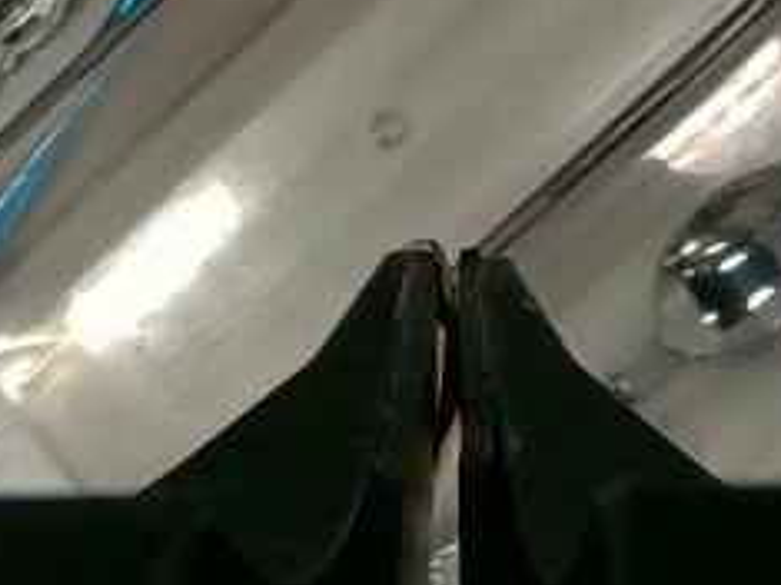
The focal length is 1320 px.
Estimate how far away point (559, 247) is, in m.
0.294
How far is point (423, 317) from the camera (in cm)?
11.9
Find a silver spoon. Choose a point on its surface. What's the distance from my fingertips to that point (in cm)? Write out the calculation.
Where the fingertips would meet: pixel (443, 285), depth ≈ 14.9 cm
Silver spoon: pixel (762, 257), depth ≈ 25.9 cm
Forward = object depth − fingertip depth = 25.9 − 14.9 = 11.0 cm
Right of the fingertips ≈ 6.3 cm
Down from the fingertips ≈ 1.0 cm
Total distance = √(forward² + right² + down²) = √(11.0² + 6.3² + 1.0²) = 12.7 cm
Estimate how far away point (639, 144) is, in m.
0.294
